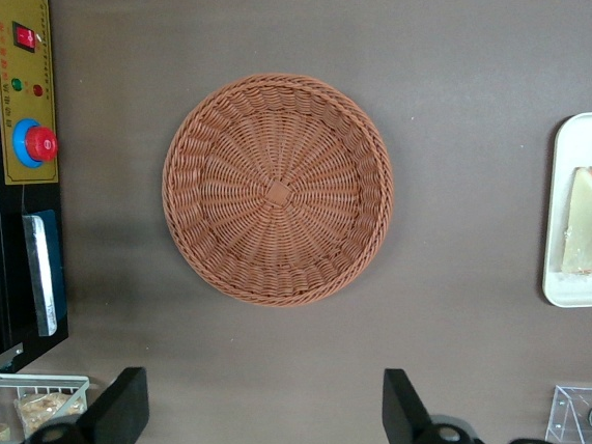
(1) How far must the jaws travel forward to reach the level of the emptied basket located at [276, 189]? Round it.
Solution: approximately 0.40 m
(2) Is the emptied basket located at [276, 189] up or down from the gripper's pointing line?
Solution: up
